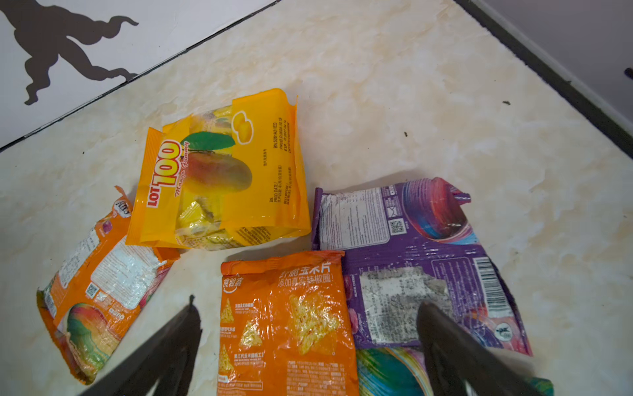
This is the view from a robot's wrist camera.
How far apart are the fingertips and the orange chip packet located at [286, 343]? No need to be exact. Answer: roughly 108 millimeters
